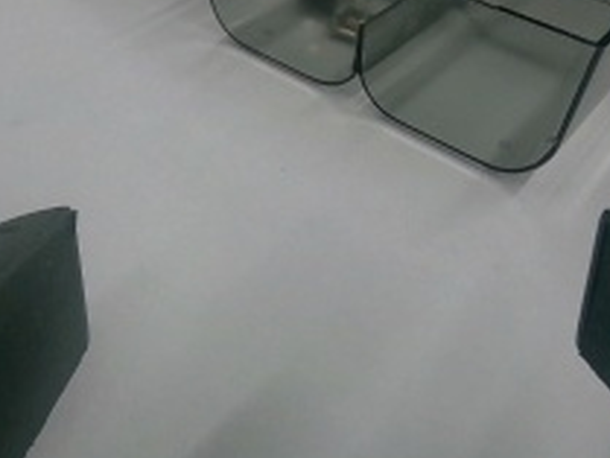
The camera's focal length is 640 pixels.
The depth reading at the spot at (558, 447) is 5 in.
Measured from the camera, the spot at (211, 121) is 7 in away.
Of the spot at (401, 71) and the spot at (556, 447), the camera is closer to the spot at (556, 447).
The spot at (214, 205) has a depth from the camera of 6 in.
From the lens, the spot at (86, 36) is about 9 in away.
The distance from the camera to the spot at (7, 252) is 3 in.
